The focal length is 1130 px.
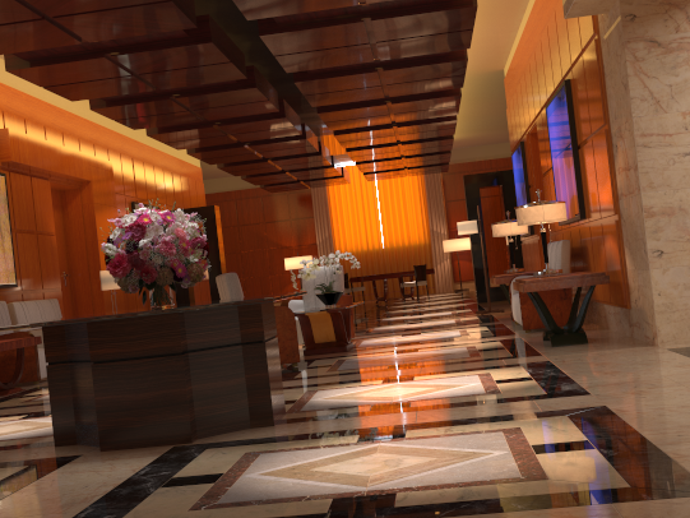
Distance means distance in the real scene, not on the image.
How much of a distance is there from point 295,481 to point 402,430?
49.3 inches

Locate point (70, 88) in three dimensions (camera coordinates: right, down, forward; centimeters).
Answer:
(-313, -194, 1278)

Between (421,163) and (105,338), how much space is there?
21514 millimetres

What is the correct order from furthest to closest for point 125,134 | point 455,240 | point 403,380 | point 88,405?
1. point 455,240
2. point 125,134
3. point 403,380
4. point 88,405

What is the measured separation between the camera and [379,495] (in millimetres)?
4154

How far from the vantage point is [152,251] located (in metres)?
6.70

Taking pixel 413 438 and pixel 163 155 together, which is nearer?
pixel 413 438

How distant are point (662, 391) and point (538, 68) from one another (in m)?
8.89

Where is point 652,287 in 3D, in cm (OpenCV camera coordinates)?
(239, 22, 892)

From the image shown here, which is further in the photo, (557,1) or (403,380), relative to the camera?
(557,1)

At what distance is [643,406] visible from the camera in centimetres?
574

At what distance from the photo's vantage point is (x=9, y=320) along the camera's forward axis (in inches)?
500

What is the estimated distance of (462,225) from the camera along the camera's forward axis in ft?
56.5

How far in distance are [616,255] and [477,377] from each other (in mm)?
2689

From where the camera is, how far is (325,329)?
1221 centimetres

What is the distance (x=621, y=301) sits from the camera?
10.1 metres

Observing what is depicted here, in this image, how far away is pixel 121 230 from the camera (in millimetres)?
6676

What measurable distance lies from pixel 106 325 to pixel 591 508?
3326 millimetres

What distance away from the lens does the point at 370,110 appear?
17301mm

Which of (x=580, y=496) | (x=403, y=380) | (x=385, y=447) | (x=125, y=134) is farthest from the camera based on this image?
(x=125, y=134)

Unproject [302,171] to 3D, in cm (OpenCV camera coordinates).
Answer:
(-97, -199, 2576)

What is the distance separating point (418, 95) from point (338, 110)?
1216mm

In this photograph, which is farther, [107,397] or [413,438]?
[107,397]
